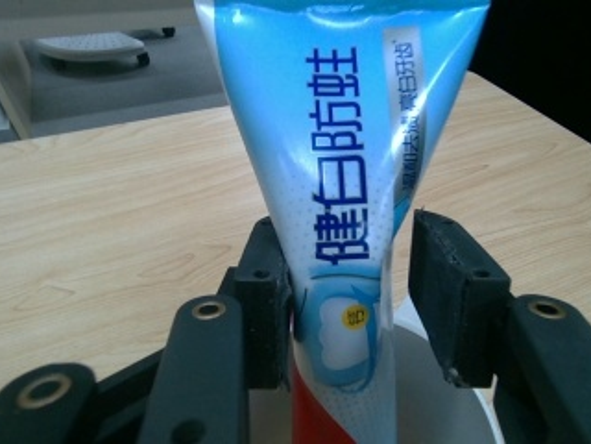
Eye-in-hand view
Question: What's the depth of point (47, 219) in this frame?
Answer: Around 29.4 centimeters

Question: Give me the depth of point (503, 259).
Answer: Around 27.9 centimeters

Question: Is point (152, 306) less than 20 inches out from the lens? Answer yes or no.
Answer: Yes

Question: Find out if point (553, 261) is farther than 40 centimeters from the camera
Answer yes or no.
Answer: No

